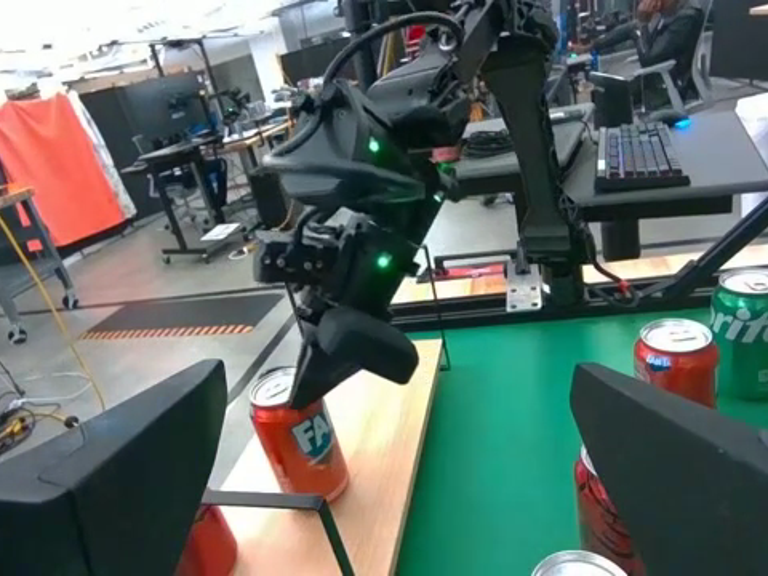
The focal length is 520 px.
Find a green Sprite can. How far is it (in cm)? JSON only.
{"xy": [752, 298], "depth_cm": 48.1}
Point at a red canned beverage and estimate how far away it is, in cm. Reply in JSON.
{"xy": [293, 431], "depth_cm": 44.2}
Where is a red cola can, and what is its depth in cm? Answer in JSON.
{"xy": [607, 541], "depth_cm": 35.0}
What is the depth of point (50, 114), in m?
4.967
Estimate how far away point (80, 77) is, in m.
5.151
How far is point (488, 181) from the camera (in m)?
1.073
